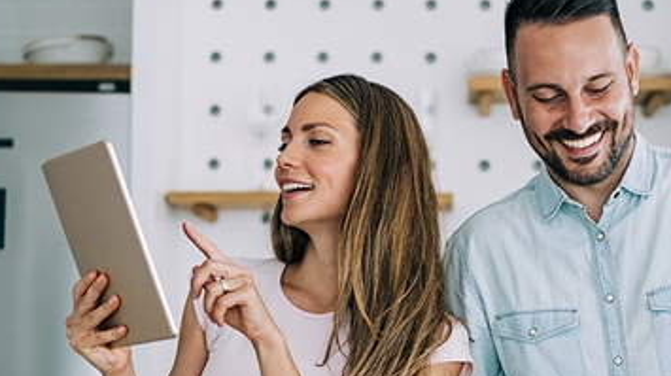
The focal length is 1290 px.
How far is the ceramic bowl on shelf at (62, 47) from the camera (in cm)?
352.3
